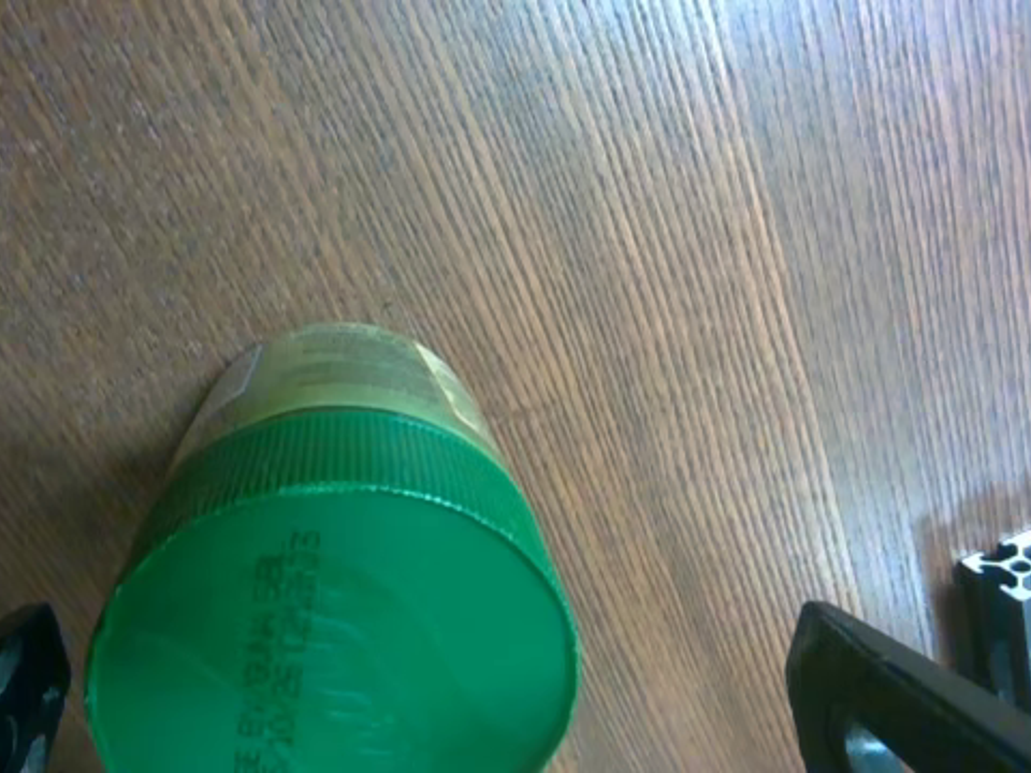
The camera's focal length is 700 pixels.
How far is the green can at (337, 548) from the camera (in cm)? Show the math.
True span ≈ 5.2 cm
Edges: (134, 548), (544, 548)
Apparent span = 544 - 134 = 410 px
Depth = focal length × true span / apparent span = 700 × 5.2 / 410 = 8.9 cm
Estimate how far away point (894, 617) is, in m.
0.213
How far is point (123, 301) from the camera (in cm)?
15.4
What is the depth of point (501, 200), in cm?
15.7
